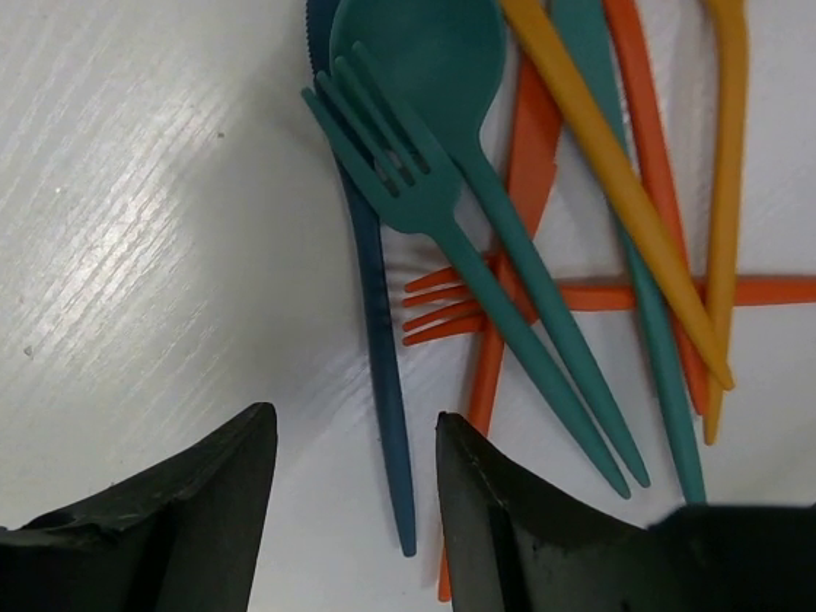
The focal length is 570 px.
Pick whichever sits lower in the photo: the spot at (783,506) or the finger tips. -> The spot at (783,506) is lower in the photo.
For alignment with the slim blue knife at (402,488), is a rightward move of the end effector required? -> Yes.
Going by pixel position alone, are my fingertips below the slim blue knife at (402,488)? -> No.
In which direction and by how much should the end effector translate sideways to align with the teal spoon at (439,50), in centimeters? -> It's 2.0 centimeters right.
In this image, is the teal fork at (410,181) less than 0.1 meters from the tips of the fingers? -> Yes.
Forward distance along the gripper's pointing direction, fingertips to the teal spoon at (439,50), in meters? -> About 0.056 meters.
